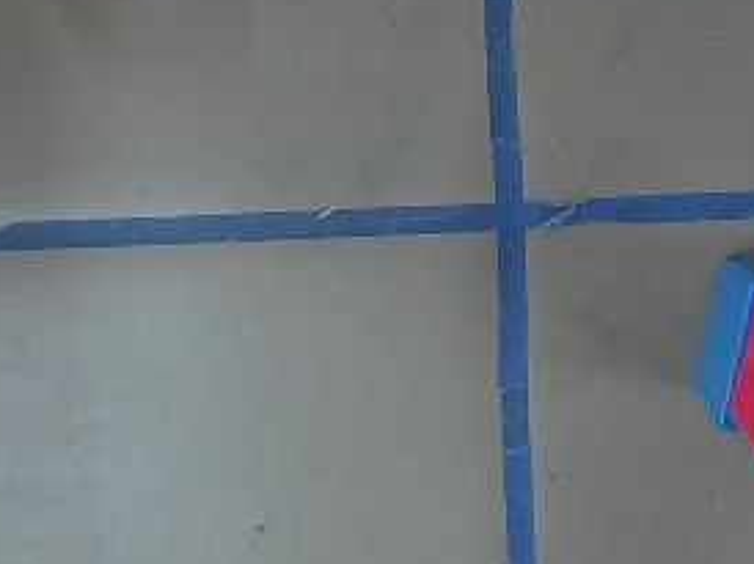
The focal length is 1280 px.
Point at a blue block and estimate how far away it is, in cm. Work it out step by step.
Location: (738, 279)
Opposite edges: (713, 412), (741, 258)
Size in pixels = sqrt((741 - 713)**2 + (412 - 258)**2) = 157 px
Real size ~ 5.2 cm
Distance from the camera = focal length * real size / size in pixels = 1280 * 5.2 / 157 = 42.4 cm
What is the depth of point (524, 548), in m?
0.460
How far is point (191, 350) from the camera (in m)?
0.451
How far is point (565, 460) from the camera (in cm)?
45.6
